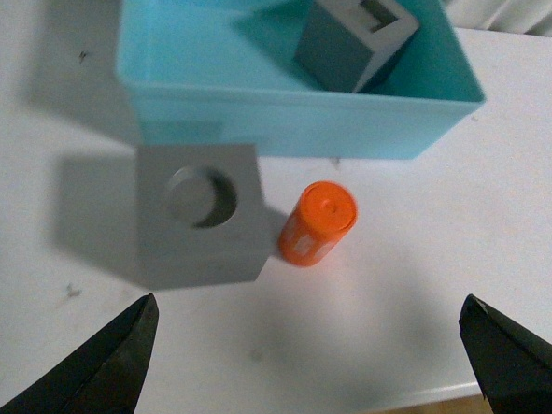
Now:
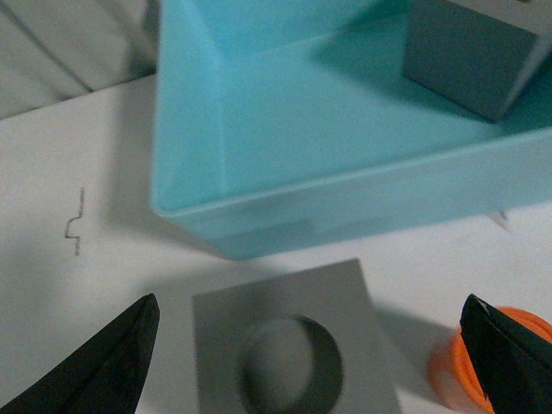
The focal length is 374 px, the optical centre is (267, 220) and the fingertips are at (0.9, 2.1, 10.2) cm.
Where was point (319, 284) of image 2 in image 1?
[229, 153]
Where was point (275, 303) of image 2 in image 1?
[198, 157]
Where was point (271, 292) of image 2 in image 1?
[197, 151]
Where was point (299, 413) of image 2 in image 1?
[205, 223]
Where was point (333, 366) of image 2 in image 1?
[229, 200]
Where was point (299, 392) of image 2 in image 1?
[205, 215]
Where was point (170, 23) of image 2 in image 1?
out of view
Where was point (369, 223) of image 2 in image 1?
[256, 141]
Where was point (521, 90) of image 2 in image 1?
[361, 87]
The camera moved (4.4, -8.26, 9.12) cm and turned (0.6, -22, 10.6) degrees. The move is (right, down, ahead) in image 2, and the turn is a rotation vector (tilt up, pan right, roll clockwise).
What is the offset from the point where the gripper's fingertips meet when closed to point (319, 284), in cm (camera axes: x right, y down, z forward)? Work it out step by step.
Match in image 1: (229, 153)
Lens distortion: small
Without the rotation = (229, 153) rotated by (-0.6, 22, -10.6) degrees = (363, 150)
Shift in y = 150 − 284 = -134 px
Pixels from centre = 150 − 220 = -70 px
Depth = (focal length × move down − pixels from centre × move ahead) ÷ shift = (374 × (-8.26) − (-70) × 9.12) ÷ (-134) = (-3089.24 − (-638.4)) ÷ (-134) = -2450.84 ÷ (-134) = 18.3 cm
Right of the camera = (x − centre x) × depth ÷ focal length = (319 − 267) × 18.3 ÷ 374 = 2.5 cm
Down from the camera = (y − centre y) × depth ÷ focal length = (284 − 220) × 18.3 ÷ 374 = 3.1 cm
From the fingertips = (right, down, depth) − fingertips = (2.5, 3.1, 18.3) − (0.9, 2.1, 10.2) = (1.6, 1.0, 8.1) cm
If I closed now, would that point be between the fingertips? no
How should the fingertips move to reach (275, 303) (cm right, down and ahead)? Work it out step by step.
Match in image 1: (198, 157)
Lens distortion: small
Without the rotation = (198, 157) rotated by (-0.6, 22, -10.6) degrees = (332, 162)
Shift in y = 162 − 303 = -141 px
Pixels from centre = 162 − 220 = -58 px
Depth = (focal length × move down − pixels from centre × move ahead) ÷ shift = (374 × (-8.26) − (-58) × 9.12) ÷ (-141) = (-3089.24 − (-528.96)) ÷ (-141) = -2560.28 ÷ (-141) = 18.2 cm
Right of the camera = (x − centre x) × depth ÷ focal length = (275 − 267) × 18.2 ÷ 374 = 0.4 cm
Down from the camera = (y − centre y) × depth ÷ focal length = (303 − 220) × 18.2 ÷ 374 = 4.0 cm
From the fingertips = (right, down, depth) − fingertips = (0.4, 4.0, 18.2) − (0.9, 2.1, 10.2) = (-0.5, 1.9, 8.0) cm
If I closed now, would that point be between the fingertips? no
